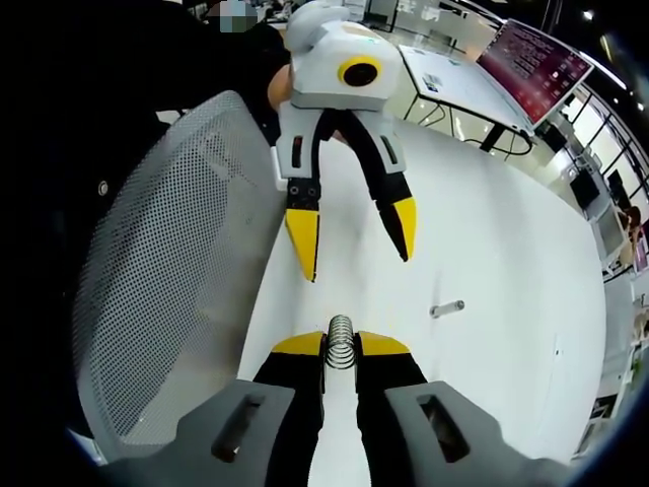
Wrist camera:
[request] Tell me the distance between the camera and the spot at (473, 308). I need it in centimetres. Format: JSON
[reply] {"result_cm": 24.8}
[request] Which is closer to the camera if you compare the spring at pixel (343, 340) and the pin at pixel (446, 307)? Format: JSON
[reply] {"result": "spring"}
[request] How much farther off is the spot at (459, 208) than the spot at (343, 244), in centimetres? Format: JSON
[reply] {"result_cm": 4.7}
[request] Distance of the spot at (392, 314) from the lens, in centimetres? Format: JSON
[reply] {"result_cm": 24.1}
[request] What distance separates the spring at pixel (343, 340) from the pin at pixel (446, 307), in centimetres? Format: JSON
[reply] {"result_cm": 16.2}
[request] I want to know how far the spot at (306, 273) is from the camera. I need it in centimetres. Format: JSON
[reply] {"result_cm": 14.0}
[request] Tell me which of the spot at (409, 311) and the spot at (375, 102) is more distant from the lens. Format: JSON
[reply] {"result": "spot at (409, 311)"}
